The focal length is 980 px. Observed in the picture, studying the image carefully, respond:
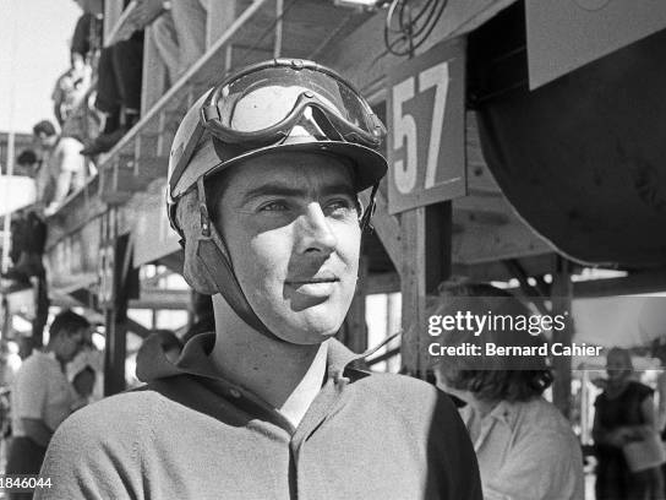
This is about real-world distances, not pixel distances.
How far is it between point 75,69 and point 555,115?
648cm

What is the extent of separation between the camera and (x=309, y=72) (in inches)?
61.5

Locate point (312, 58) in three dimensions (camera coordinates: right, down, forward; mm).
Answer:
(-100, -948, 4853)

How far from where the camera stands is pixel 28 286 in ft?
32.6

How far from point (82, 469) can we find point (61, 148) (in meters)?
8.65

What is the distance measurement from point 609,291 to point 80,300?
6443 mm

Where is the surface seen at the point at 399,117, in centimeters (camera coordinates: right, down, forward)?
(24, -48, 355)

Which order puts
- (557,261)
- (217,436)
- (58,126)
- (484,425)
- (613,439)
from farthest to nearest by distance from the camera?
(58,126) > (557,261) > (613,439) > (484,425) > (217,436)

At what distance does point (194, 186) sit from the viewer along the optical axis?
1.50 m

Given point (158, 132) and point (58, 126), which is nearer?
point (158, 132)

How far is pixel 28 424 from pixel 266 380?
3.92 meters

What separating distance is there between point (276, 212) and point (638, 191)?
2.12 metres

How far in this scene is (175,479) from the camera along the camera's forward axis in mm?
1354

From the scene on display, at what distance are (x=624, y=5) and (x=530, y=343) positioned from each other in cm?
107

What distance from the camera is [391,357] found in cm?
876

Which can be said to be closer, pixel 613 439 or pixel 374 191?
pixel 374 191

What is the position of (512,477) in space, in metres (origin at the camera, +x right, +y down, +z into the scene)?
(0.53, 0.67, 2.87)

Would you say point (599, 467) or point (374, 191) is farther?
point (599, 467)

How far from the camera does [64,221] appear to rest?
9937 mm

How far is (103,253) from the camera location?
24.9 ft

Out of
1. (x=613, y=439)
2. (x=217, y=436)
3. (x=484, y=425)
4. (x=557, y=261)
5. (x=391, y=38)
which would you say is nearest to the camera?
(x=217, y=436)

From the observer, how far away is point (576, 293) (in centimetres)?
775

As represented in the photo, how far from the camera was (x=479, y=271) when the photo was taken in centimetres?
865
